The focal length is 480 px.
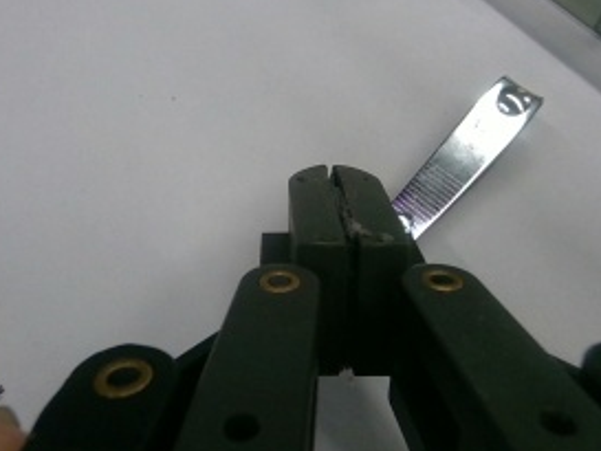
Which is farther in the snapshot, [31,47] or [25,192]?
[31,47]

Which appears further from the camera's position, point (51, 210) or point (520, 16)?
point (520, 16)

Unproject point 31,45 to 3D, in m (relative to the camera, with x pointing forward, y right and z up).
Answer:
(0.142, -0.081, 0.055)

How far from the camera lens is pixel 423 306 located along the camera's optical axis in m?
0.066

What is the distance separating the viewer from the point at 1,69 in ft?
0.456

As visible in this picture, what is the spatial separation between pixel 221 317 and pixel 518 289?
0.065 m

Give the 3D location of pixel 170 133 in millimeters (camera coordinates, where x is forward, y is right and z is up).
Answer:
(127, -35, 25)

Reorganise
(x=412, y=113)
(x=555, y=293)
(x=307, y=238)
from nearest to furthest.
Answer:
1. (x=307, y=238)
2. (x=555, y=293)
3. (x=412, y=113)

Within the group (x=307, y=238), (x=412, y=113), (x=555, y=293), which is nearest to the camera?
(x=307, y=238)

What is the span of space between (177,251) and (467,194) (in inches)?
2.79

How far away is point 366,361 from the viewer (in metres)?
0.080

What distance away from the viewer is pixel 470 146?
115 mm

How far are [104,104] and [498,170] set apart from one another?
106mm

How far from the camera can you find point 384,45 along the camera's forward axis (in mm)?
137

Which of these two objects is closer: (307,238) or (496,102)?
(307,238)

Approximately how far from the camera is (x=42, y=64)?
5.47 inches

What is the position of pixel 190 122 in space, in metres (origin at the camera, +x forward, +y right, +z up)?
(0.128, -0.030, 0.028)

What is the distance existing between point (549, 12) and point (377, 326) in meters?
0.117

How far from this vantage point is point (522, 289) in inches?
4.14

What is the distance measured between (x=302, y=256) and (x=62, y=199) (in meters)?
0.075

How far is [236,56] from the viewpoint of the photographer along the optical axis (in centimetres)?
13.7

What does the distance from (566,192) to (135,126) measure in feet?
0.364

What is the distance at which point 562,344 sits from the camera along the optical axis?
100 millimetres
